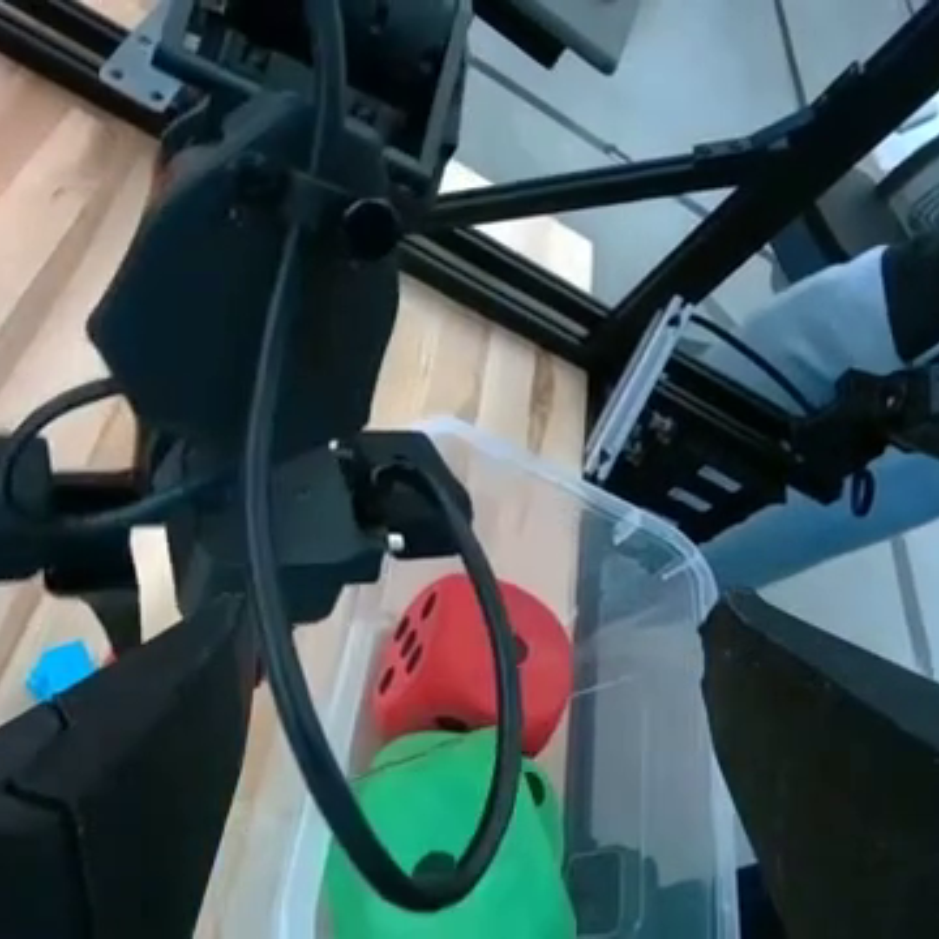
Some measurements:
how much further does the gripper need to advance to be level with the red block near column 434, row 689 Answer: Around 26.7 cm to go.
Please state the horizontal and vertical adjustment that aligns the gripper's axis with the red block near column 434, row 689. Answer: It's 0.7 cm right and 19.0 cm down.
